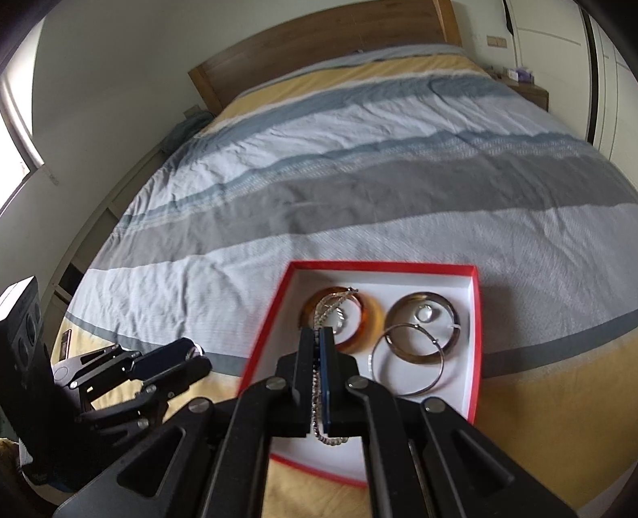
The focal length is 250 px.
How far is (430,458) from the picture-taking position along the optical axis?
0.047m

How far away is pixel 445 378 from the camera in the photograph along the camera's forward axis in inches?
7.22

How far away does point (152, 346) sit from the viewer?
0.322 m

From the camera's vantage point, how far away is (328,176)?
43.5cm

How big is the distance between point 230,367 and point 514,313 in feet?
1.022

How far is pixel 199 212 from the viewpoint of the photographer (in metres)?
0.548

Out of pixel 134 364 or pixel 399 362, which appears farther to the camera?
pixel 399 362

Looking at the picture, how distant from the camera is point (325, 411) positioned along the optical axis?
0.069m

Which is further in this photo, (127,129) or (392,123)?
(127,129)

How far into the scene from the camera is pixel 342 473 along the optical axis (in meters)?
0.154

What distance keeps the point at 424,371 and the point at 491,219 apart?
0.682ft

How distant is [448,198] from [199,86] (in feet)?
6.328

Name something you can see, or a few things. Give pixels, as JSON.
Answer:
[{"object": "silver chain bracelet", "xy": [326, 309]}, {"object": "nightstand", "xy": [530, 91]}]

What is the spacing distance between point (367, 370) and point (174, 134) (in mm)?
2070

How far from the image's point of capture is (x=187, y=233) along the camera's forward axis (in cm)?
50.3

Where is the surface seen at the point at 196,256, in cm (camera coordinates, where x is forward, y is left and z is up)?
(42.0, 22.5, 0.5)

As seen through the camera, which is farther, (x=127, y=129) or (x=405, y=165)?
(x=127, y=129)

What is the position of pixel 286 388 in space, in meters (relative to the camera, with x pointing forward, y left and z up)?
(0.074, 0.011, -0.043)
